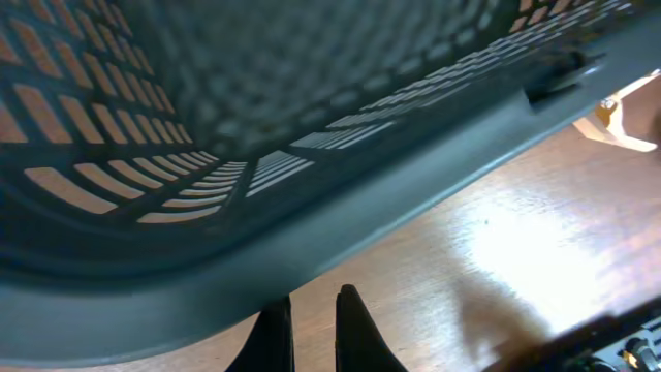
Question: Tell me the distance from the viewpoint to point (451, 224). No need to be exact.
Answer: I'd say 39 centimetres.

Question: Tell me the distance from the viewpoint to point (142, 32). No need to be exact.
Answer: I'd say 30 centimetres.

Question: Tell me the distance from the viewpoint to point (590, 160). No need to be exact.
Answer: I'd say 41 centimetres.

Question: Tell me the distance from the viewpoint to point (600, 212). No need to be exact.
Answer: I'd say 42 centimetres.

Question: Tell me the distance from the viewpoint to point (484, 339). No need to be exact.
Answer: I'd say 40 centimetres.

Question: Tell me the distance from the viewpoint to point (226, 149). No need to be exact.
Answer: I'd say 31 centimetres.

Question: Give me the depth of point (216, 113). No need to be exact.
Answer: That's 31 centimetres.

